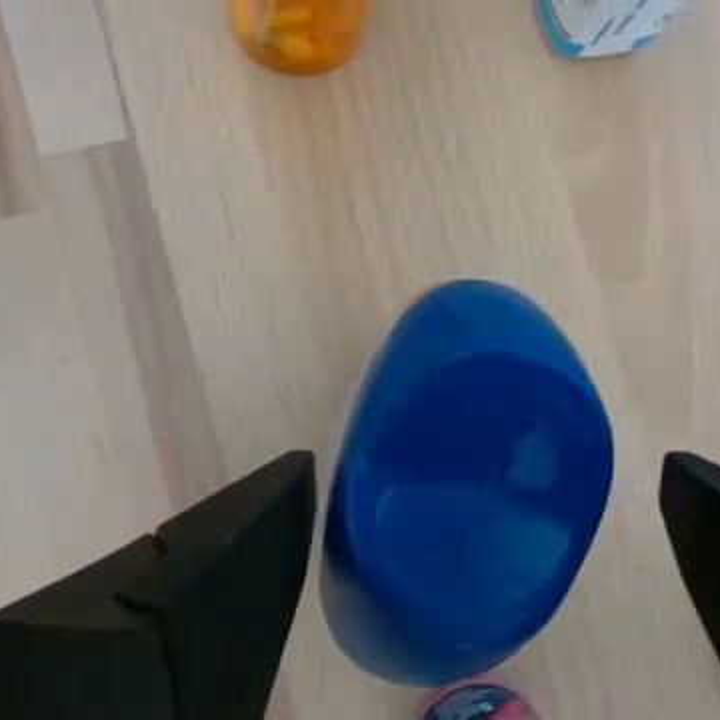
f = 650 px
tool tip to the bottle at (301,37) = 13.0 centimeters.
